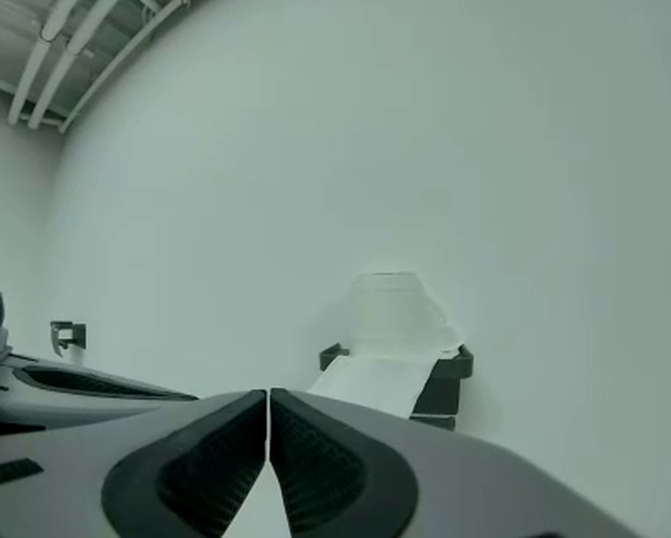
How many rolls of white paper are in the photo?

There is one roll of white paper.

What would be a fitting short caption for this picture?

Gripper facing a wall-mounted paper roll

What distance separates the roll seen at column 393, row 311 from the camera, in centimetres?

Approx. 35.8 centimetres.

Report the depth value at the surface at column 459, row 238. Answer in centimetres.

Approx. 34.8 centimetres.

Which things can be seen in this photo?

A white paper roll on a dark holder, a small dark fixture on the wall, a pale wall, pipes near the ceiling, and gripper fingers with black pads.

